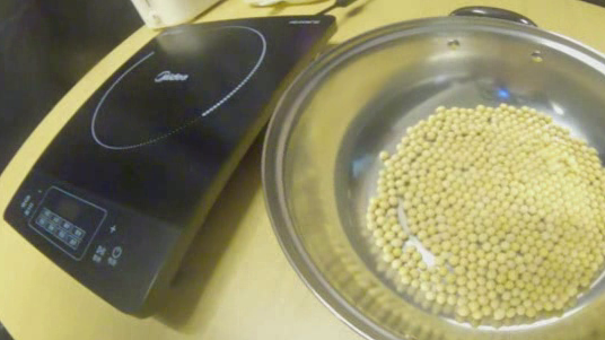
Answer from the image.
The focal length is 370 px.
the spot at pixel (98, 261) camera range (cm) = 20.3
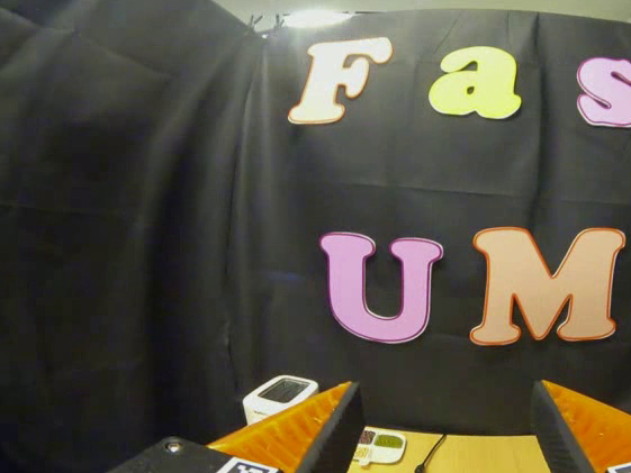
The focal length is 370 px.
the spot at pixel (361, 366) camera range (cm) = 84.0
